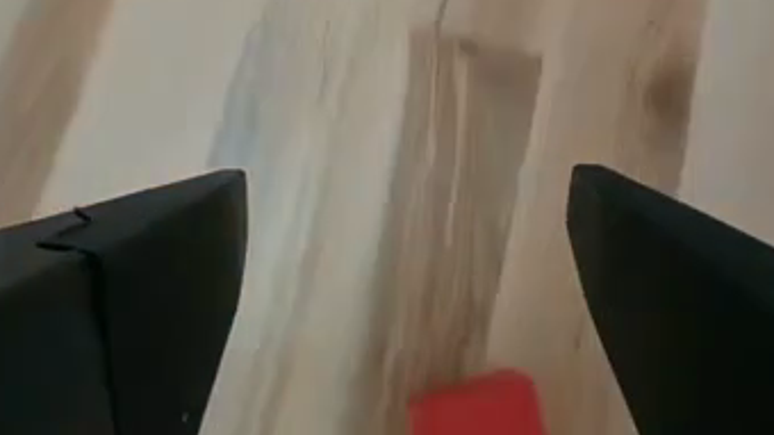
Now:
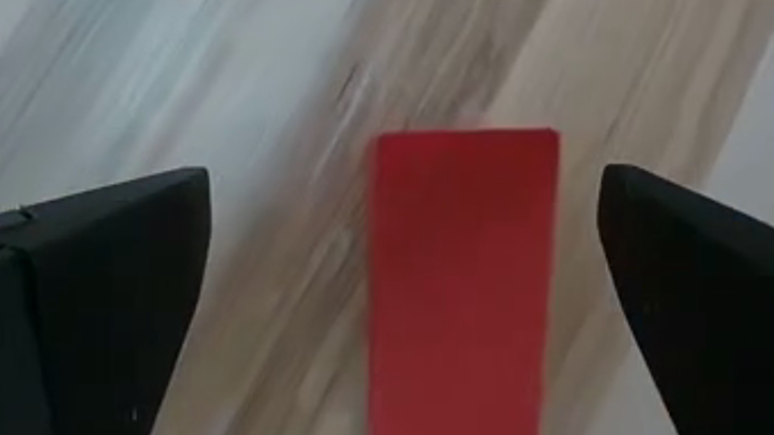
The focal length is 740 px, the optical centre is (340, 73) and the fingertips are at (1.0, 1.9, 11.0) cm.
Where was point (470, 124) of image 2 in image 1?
[473, 365]
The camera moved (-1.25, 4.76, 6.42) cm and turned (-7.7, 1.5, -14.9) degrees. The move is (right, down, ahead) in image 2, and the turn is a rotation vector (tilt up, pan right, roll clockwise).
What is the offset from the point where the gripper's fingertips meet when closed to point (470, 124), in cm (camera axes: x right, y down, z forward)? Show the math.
Same point in image 1: (473, 365)
Lens distortion: small
Without the rotation = (473, 365) rotated by (7.7, -1.5, 14.9) degrees = (385, 276)
Disparity in y = 276 − 124 = 152 px
Pixels from centre = 276 − 73 = 203 px
Depth = (focal length × move down − pixels from centre × move ahead) ÷ disparity = (740 × 4.76 − 203 × 6.42) ÷ 152 = (3522.4 − 1303.26) ÷ 152 = 2219.14 ÷ 152 = 14.6 cm
Right of the camera = (x − centre x) × depth ÷ focal length = (470 − 340) × 14.6 ÷ 740 = 2.6 cm
Down from the camera = (y − centre y) × depth ÷ focal length = (124 − 73) × 14.6 ÷ 740 = 1.0 cm
Offset = (right, down, depth) − fingertips = (2.6, 1.0, 14.6) − (1.0, 1.9, 11.0) = (1.6, -0.9, 3.6) cm
Between the fingers? no
